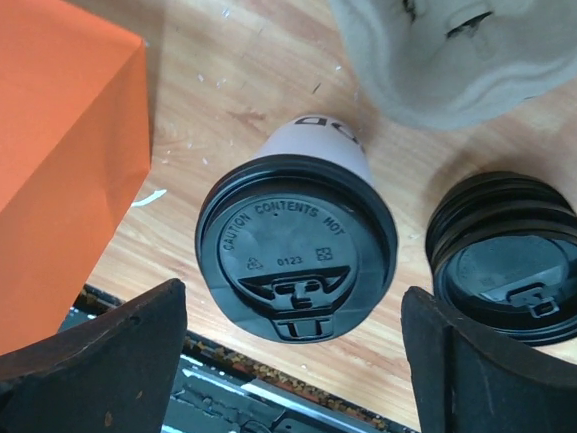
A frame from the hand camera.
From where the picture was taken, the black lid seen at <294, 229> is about 17.3 cm away.
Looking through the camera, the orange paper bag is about 16.5 cm away.
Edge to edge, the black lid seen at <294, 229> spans 8.8 cm.
